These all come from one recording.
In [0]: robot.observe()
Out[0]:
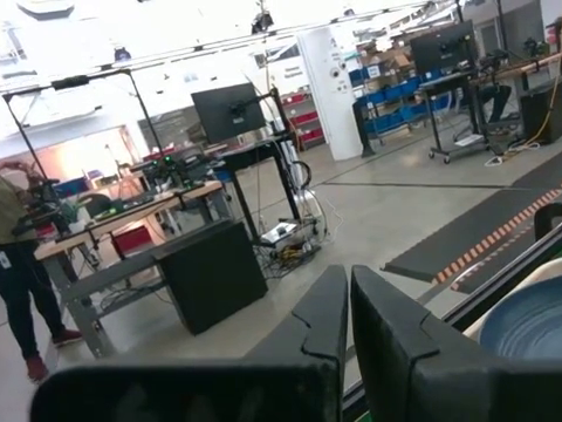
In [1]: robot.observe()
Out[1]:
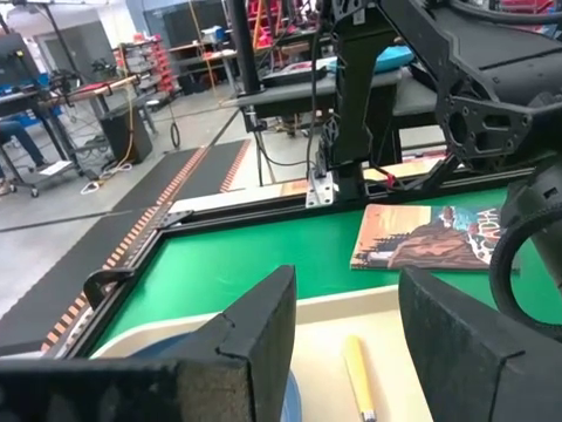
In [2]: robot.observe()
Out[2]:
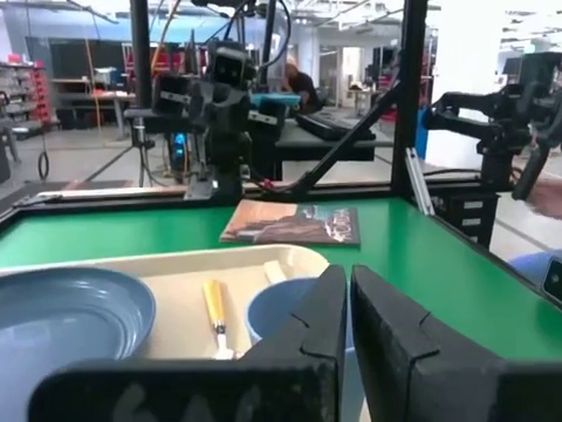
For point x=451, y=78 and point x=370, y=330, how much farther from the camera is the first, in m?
3.78
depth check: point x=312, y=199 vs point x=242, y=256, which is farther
point x=312, y=199
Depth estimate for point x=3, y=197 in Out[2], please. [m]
3.00
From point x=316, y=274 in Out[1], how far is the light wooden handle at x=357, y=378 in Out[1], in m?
0.19
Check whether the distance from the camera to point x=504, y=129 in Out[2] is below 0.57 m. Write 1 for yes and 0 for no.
0
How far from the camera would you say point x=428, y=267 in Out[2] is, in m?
0.57
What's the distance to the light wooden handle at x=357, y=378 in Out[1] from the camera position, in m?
0.36
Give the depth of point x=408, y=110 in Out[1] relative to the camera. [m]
0.94
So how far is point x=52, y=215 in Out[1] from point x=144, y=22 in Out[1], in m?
2.99
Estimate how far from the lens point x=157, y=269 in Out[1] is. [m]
0.64
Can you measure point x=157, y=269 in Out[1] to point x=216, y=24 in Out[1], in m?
5.46
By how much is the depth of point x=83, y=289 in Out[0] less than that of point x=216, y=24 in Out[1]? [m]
2.76
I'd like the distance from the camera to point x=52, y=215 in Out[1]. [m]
3.38
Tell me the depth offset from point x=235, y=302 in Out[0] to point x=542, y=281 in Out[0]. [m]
-2.26
